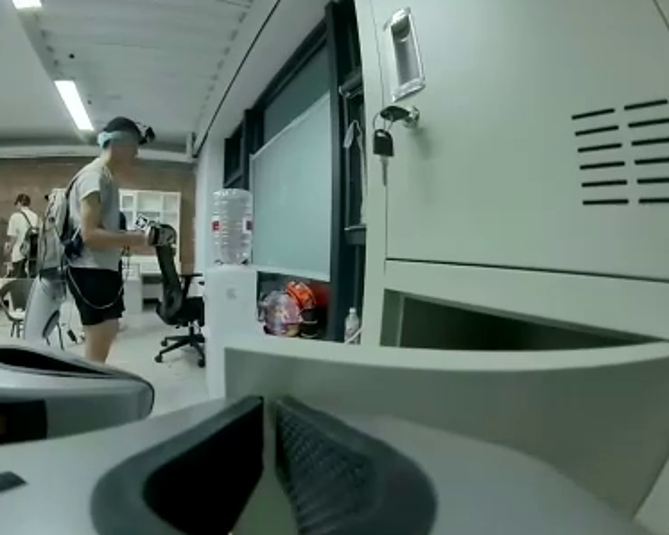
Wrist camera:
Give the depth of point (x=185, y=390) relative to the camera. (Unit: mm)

Approximately 1547mm.

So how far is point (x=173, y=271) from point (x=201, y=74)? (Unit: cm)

About 224.7cm, straight-line.

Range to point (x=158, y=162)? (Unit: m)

About 3.587m.

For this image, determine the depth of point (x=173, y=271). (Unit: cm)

Looks like 191.0cm.

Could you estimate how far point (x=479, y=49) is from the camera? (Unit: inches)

7.6in, roughly.

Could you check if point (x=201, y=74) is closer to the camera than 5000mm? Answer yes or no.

yes

